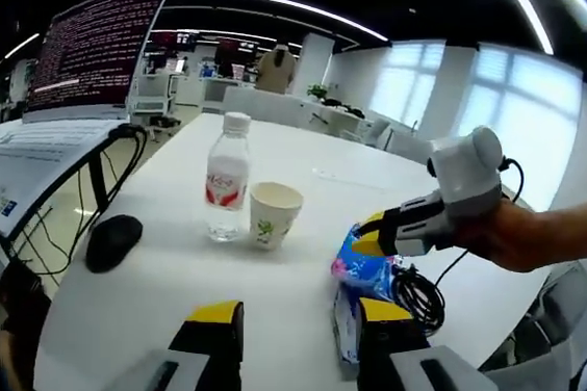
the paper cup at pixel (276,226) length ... 93 millimeters
